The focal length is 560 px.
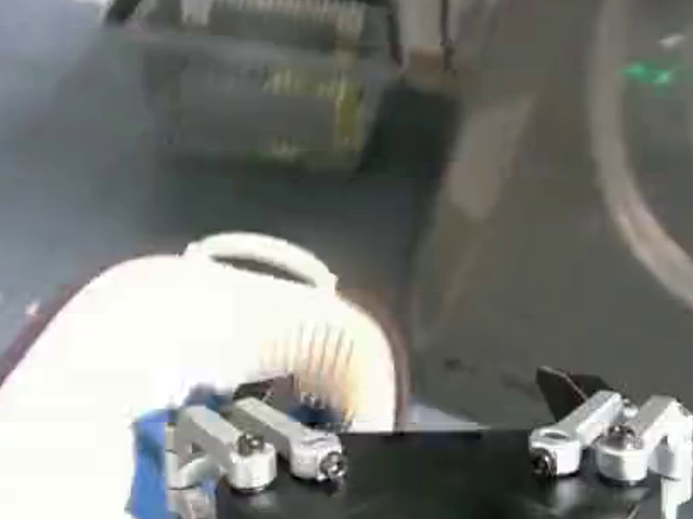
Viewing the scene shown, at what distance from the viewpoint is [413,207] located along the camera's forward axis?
1.00 m

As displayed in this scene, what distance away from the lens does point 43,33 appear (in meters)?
1.26

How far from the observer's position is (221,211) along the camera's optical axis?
3.063ft

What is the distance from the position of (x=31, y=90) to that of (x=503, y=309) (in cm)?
99.8

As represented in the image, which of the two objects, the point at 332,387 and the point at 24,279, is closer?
the point at 332,387

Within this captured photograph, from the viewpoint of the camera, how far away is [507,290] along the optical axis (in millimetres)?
520

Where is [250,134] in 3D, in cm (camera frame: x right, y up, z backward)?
(-16.3, 21.7, -98.8)

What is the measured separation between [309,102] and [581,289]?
0.59 meters

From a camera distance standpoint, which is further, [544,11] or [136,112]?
[136,112]

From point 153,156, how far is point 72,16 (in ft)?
1.91

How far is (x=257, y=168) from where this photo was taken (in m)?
1.02

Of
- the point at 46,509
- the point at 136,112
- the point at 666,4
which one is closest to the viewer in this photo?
the point at 666,4

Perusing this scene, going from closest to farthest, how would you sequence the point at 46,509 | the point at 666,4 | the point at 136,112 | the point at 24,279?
the point at 666,4 < the point at 46,509 < the point at 24,279 < the point at 136,112

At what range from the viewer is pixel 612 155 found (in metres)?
0.40

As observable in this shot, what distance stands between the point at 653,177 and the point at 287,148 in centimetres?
70.3

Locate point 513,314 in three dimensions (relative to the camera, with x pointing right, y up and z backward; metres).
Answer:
(0.165, -0.054, -0.538)

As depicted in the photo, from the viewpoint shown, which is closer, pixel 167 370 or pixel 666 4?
pixel 666 4

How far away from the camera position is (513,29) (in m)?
0.39

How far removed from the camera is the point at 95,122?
1.06m

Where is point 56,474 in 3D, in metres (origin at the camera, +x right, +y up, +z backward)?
(-0.256, -0.191, -0.524)

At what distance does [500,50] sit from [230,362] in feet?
1.35

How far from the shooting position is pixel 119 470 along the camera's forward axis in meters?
0.59

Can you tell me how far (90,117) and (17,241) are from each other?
12.98 inches
